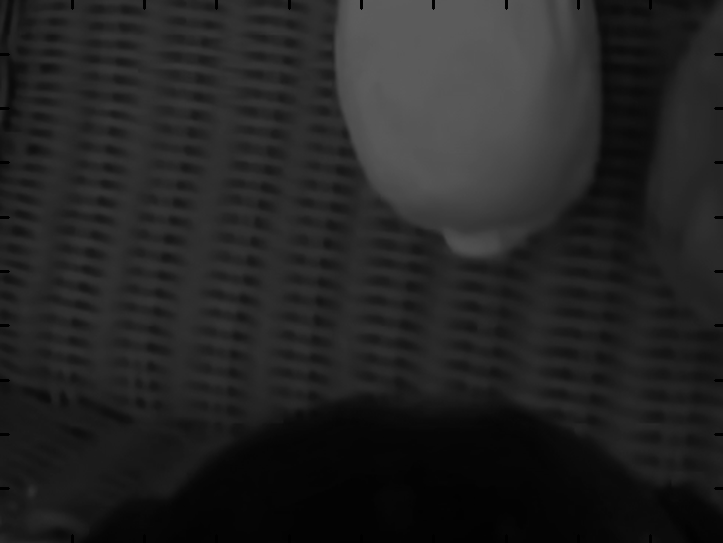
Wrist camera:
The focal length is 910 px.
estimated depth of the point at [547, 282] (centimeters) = 26.2
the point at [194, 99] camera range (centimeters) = 29.3
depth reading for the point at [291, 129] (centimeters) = 28.4
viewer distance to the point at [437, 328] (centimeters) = 26.6
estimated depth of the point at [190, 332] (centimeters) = 28.2
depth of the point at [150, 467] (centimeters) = 25.2
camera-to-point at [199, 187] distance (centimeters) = 28.8
